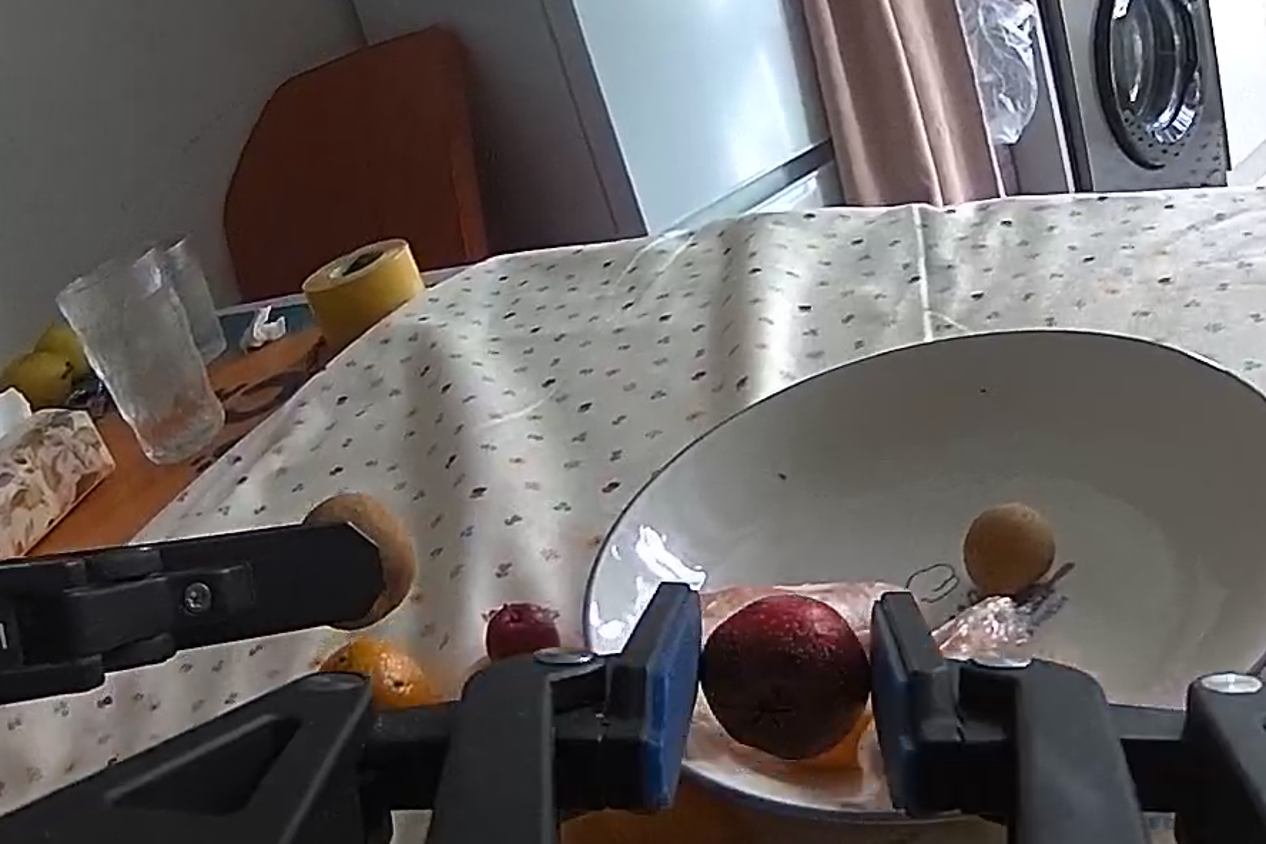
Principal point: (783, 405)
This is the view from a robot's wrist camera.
Compute the position of the yellow tape roll relative to the camera in m. Axis convention: x right, y up, z backward. -0.275, 0.048, -0.656
